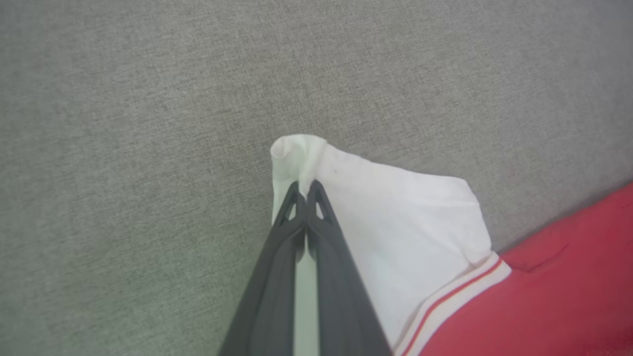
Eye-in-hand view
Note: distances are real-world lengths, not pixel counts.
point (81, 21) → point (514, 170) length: 0.30m
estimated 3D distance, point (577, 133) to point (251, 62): 0.26m
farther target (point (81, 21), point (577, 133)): point (577, 133)
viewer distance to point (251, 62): 0.15m
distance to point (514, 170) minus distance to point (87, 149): 0.04m
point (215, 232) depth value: 0.13m
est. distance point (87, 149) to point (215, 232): 0.08m
